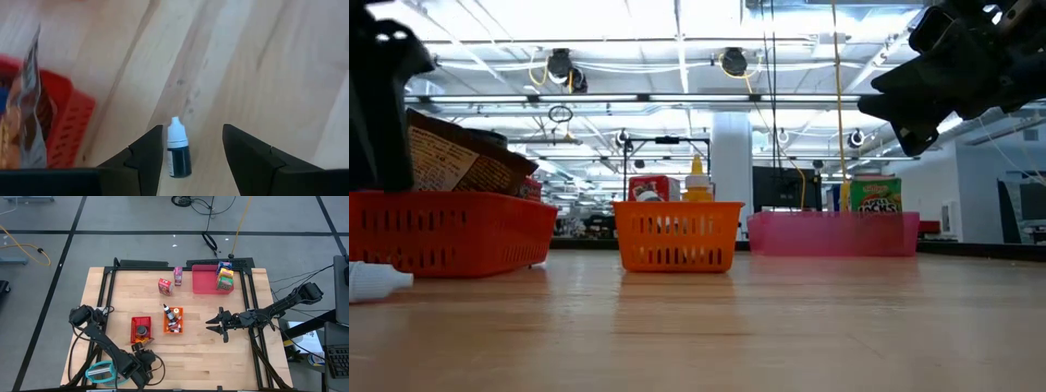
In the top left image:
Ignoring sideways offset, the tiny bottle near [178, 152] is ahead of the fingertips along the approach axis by 0.021 m.
